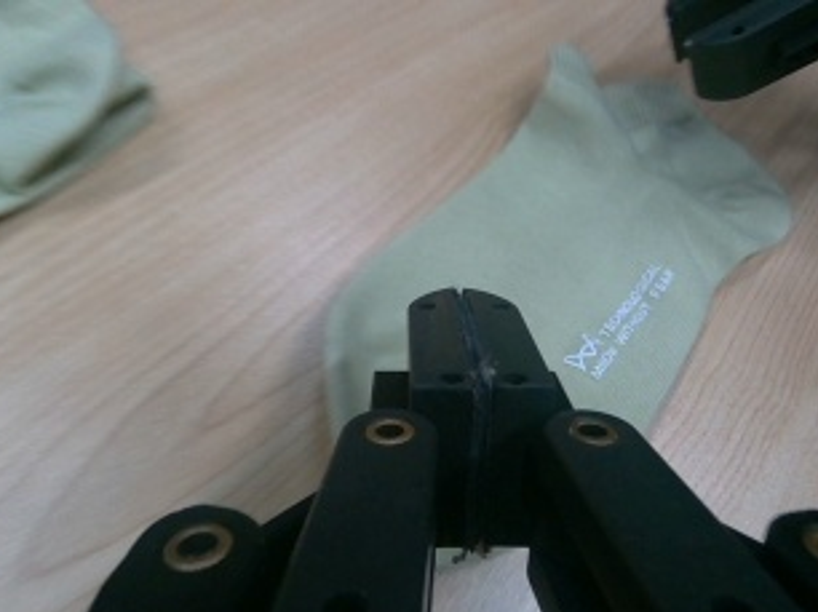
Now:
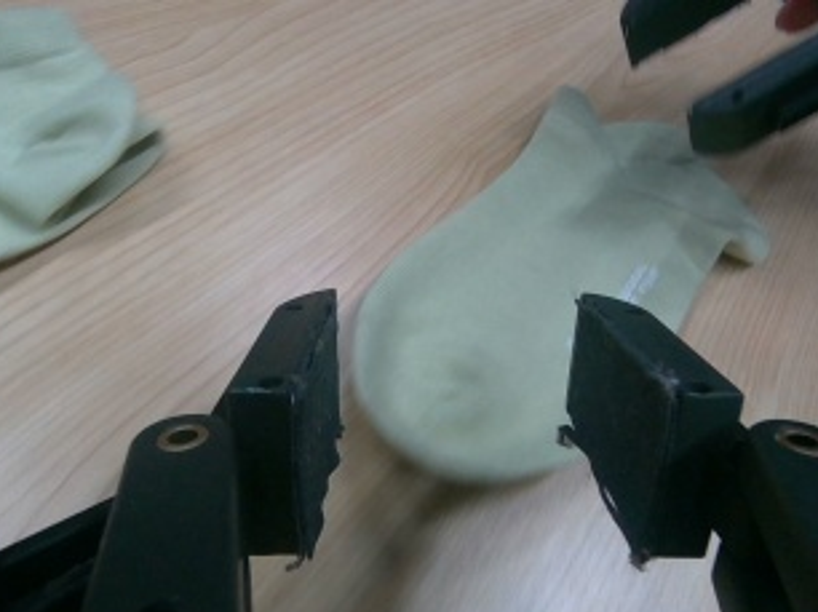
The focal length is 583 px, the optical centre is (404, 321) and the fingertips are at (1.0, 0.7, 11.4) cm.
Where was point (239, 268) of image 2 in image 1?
[231, 239]
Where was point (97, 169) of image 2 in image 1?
[75, 127]
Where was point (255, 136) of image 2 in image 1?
[256, 92]
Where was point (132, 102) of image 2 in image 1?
[114, 52]
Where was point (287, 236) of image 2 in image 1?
[285, 205]
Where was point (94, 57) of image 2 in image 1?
[77, 0]
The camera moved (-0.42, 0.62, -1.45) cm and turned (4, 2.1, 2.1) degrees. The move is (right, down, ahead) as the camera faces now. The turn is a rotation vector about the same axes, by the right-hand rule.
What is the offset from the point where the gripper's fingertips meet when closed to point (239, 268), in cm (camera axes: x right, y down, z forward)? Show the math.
Same point in image 1: (231, 239)
Lens distortion: small
With the camera's turn undone = (231, 239) rotated by (-4, -2.1, -2.1) degrees = (207, 286)
Shift in x = 207 - 239 = -32 px
Pixels from centre = 207 - 404 = -197 px
Depth = (focal length * move right - pixels from centre * move ahead) / shift = (583 * (-0.42) - (-197) * (-1.45)) / (-32) = (-244.86 - 285.65) / (-32) = -530.51 / (-32) = 16.6 cm
Right of the camera = (x - centre x) * depth / focal length = (239 - 404) * 16.6 / 583 = -4.7 cm
Down from the camera = (y - centre y) * depth / focal length = (268 - 321) * 16.6 / 583 = -1.5 cm
Offset = (right, down, depth) - fingertips = (-4.7, -1.5, 16.6) - (1.0, 0.7, 11.4) = (-5.7, -2.2, 5.2) cm
Between the fingers? no
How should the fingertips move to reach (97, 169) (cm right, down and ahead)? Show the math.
Same point in image 1: (75, 127)
Lens distortion: small
With the camera's turn undone = (75, 127) rotated by (-4, -2.1, -2.1) degrees = (47, 180)
Shift in x = 47 - 97 = -50 px
Pixels from centre = 47 - 404 = -357 px
Depth = (focal length * move right - pixels from centre * move ahead) / shift = (583 * (-0.42) - (-357) * (-1.45)) / (-50) = (-244.86 - 517.65) / (-50) = -762.51 / (-50) = 15.3 cm
Right of the camera = (x - centre x) * depth / focal length = (97 - 404) * 15.3 / 583 = -8.1 cm
Down from the camera = (y - centre y) * depth / focal length = (169 - 321) * 15.3 / 583 = -4.0 cm
Offset = (right, down, depth) - fingertips = (-8.1, -4.0, 15.3) - (1.0, 0.7, 11.4) = (-9.1, -4.7, 3.9) cm
Between the fingers? no
